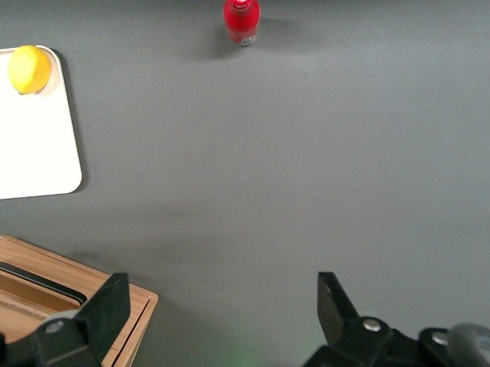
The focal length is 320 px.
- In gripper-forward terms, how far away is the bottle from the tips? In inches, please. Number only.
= 11.5
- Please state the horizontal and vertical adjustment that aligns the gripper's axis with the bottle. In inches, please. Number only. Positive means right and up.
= (+0.4, +9.0)
